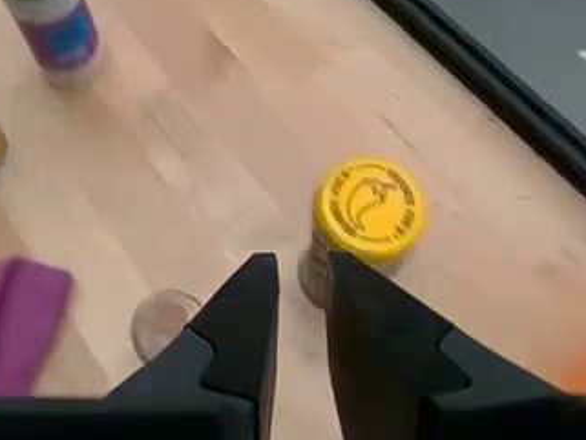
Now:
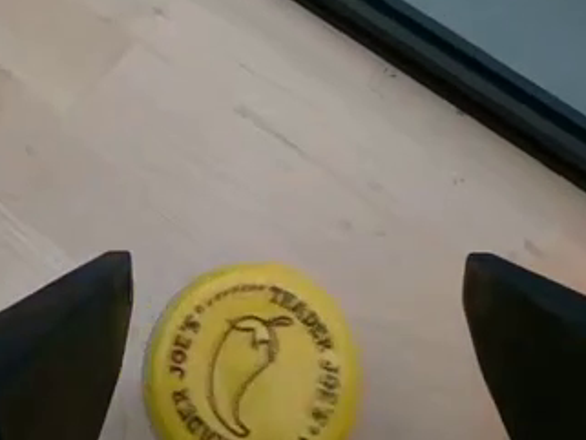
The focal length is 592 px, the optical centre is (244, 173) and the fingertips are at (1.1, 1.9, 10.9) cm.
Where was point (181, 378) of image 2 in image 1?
[336, 196]
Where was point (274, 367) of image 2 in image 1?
[382, 205]
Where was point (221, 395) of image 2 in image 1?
[353, 209]
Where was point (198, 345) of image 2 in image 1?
[346, 184]
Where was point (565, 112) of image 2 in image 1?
out of view
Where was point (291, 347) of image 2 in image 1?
[392, 199]
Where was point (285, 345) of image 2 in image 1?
[389, 197]
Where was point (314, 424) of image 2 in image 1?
[396, 233]
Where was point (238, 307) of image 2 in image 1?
[370, 173]
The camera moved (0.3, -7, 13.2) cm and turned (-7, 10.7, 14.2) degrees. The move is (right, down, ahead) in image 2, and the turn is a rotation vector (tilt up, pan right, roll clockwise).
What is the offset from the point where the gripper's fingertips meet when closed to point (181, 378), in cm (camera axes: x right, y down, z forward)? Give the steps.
Match in image 1: (336, 196)
Lens distortion: small
Corrected for the turn = (336, 196) rotated by (7, -10.7, -14.2) degrees = (220, 115)
Disparity in y = 115 - 378 = -263 px
Pixels from centre = 115 - 173 = -58 px
Depth = (focal length · move down - pixels from centre · move ahead) / disparity = (592 · (-7) - (-58) · 13.2) / (-263) = (-4144 - (-765.6)) / (-263) = -3378.4 / (-263) = 12.8 cm
Right of the camera = (x - centre x) · depth / focal length = (181 - 244) · 12.8 / 592 = -1.4 cm
Down from the camera = (y - centre y) · depth / focal length = (378 - 173) · 12.8 / 592 = 4.4 cm
Offset = (right, down, depth) - fingertips = (-1.4, 4.4, 12.8) - (1.1, 1.9, 10.9) = (-2.5, 2.5, 1.9) cm
Would the fingertips close on that exact spot? no
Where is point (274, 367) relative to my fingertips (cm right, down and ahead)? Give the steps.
Match in image 1: (382, 205)
Lens distortion: small
Corrected for the turn = (382, 205) rotated by (7, -10.7, -14.2) degrees = (265, 113)
Disparity in y = 113 - 367 = -254 px
Pixels from centre = 113 - 173 = -60 px
Depth = (focal length · move down - pixels from centre · move ahead) / disparity = (592 · (-7) - (-60) · 13.2) / (-254) = (-4144 - (-792)) / (-254) = -3352 / (-254) = 13.2 cm
Right of the camera = (x - centre x) · depth / focal length = (274 - 244) · 13.2 / 592 = 0.7 cm
Down from the camera = (y - centre y) · depth / focal length = (367 - 173) · 13.2 / 592 = 4.3 cm
Offset = (right, down, depth) - fingertips = (0.7, 4.3, 13.2) - (1.1, 1.9, 10.9) = (-0.4, 2.4, 2.3) cm
Would the fingertips close on that exact spot? no
